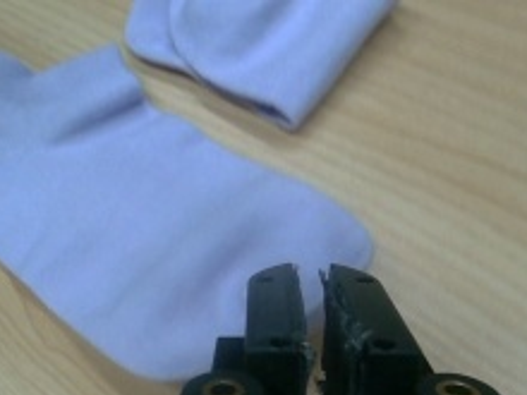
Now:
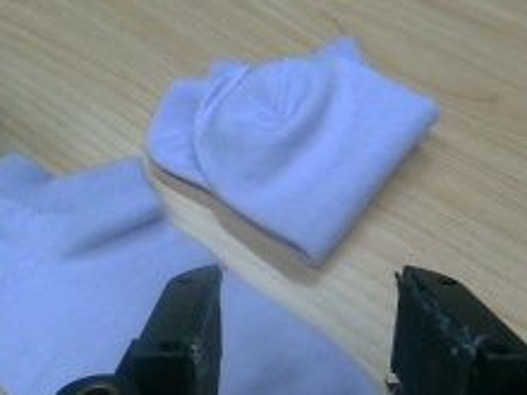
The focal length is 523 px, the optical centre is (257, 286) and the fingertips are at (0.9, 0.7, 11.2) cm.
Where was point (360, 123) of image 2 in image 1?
out of view
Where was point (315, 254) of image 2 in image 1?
[293, 116]
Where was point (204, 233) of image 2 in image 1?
[185, 112]
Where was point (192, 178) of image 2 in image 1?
[171, 62]
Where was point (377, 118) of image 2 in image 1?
out of view
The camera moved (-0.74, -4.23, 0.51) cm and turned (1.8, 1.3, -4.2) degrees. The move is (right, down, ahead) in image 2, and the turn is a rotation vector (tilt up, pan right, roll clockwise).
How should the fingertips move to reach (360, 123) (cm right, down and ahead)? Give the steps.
In image 1: out of view, so can't triangulate
Estimated depth ≈ 20.0 cm
Right of the camera = (x - centre x) · depth / focal length = (360 - 257) · 20.0 / 523 = 3.9 cm
Down from the camera = (y - centre y) · depth / focal length = (123 - 286) · 20.0 / 523 = -6.2 cm
From the fingertips = (right, down, depth) - fingertips = (3.9, -6.2, 20.0) - (0.9, 0.7, 11.2) = (3.0, -6.9, 8.8) cm
Between the fingers? no
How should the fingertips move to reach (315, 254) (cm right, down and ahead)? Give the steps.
In image 1: (293, 116)
Lens distortion: small
Corrected for the turn = (293, 116) rotated by (-1.8, -1.3, 4.2) degrees = (292, 137)
Shift in y = 137 - 254 = -117 px
Pixels from centre = 137 - 286 = -149 px
Depth = (focal length · move down - pixels from centre · move ahead) / shift = (523 · (-4.23) - (-149) · 0.51) / (-117) = (-2212.29 - (-75.99)) / (-117) = -2136.3 / (-117) = 18.3 cm
Right of the camera = (x - centre x) · depth / focal length = (315 - 257) · 18.3 / 523 = 2.0 cm
Down from the camera = (y - centre y) · depth / focal length = (254 - 286) · 18.3 / 523 = -1.1 cm
From the fingertips = (right, down, depth) - fingertips = (2.0, -1.1, 18.3) - (0.9, 0.7, 11.2) = (1.1, -1.8, 7.1) cm
Between the fingers? no
